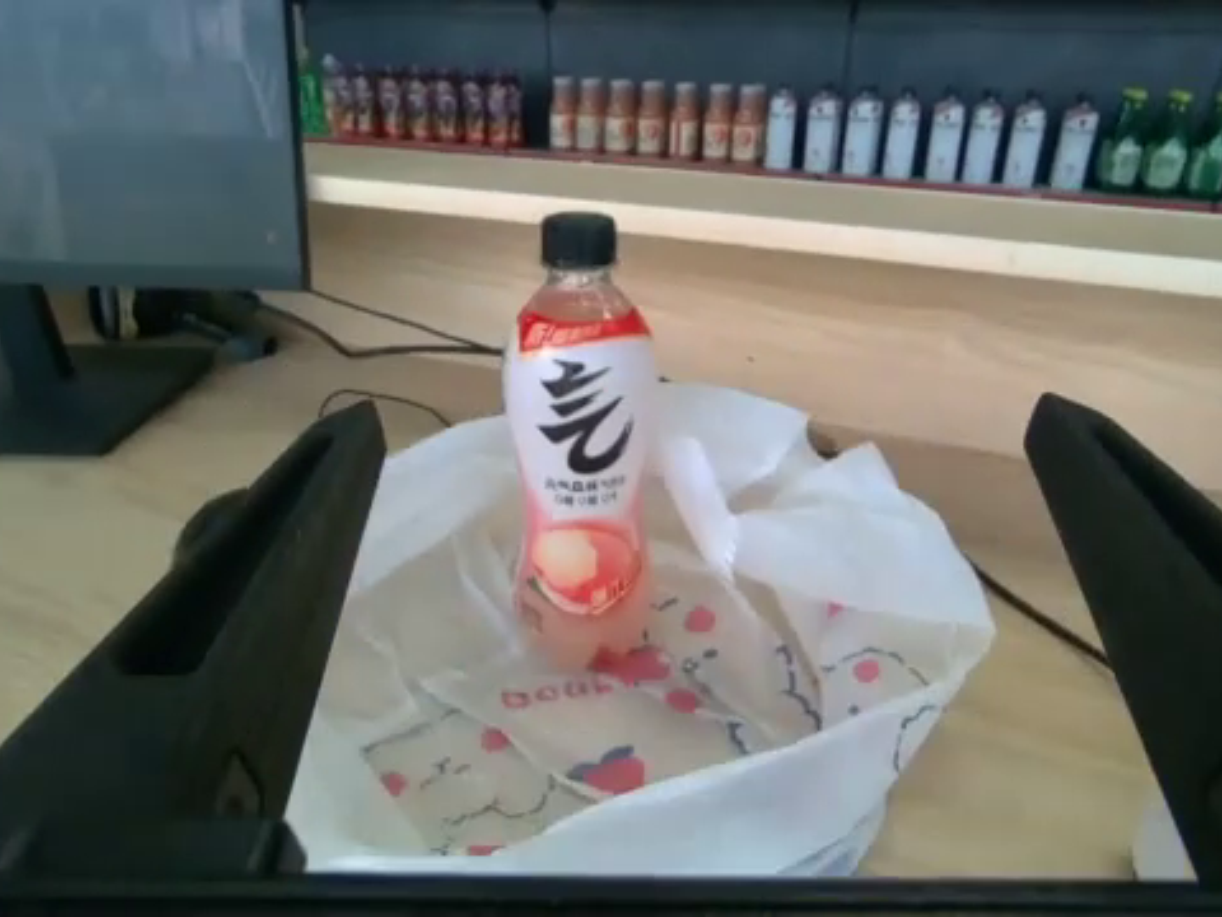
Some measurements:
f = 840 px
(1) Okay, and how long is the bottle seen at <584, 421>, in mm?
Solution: 207 mm.
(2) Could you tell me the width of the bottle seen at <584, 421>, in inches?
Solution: 2 in.
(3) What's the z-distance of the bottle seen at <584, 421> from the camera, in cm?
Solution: 34 cm.
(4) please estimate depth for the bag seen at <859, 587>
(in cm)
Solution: 36 cm.
